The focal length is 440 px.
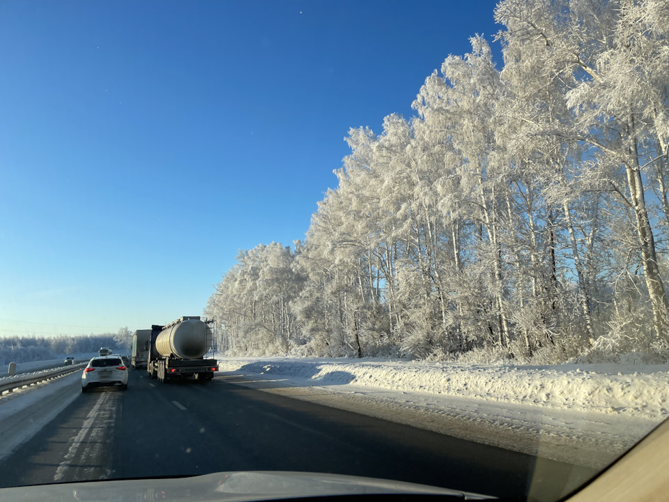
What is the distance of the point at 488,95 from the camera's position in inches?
813

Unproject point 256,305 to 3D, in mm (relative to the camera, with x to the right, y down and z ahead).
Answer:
(-11270, 7864, 63344)

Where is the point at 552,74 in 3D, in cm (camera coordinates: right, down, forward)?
(791, -639, 1595)

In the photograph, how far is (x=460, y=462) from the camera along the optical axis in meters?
5.80

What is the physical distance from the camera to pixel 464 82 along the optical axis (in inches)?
854

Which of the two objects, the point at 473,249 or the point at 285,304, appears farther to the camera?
the point at 285,304

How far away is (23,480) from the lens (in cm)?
573

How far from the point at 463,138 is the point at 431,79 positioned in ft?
15.1

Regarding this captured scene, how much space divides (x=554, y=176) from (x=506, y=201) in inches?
187

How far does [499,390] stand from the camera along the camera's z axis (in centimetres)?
1172

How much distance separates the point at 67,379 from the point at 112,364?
14.6m

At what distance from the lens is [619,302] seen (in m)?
14.5

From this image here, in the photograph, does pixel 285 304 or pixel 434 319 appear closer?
pixel 434 319

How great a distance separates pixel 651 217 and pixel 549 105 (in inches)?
228

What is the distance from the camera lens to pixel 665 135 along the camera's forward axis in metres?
11.8

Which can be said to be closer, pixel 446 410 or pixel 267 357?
pixel 446 410

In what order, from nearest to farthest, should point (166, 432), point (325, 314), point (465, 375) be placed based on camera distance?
point (166, 432) < point (465, 375) < point (325, 314)

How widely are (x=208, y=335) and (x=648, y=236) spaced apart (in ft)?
67.4

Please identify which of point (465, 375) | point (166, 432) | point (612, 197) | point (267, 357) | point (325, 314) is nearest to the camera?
point (166, 432)

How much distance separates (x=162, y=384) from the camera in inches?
893

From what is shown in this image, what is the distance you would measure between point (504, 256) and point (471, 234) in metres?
8.33

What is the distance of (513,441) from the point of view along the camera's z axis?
6.88 m

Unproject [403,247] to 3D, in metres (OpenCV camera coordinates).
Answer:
(4.61, -0.21, 29.62)
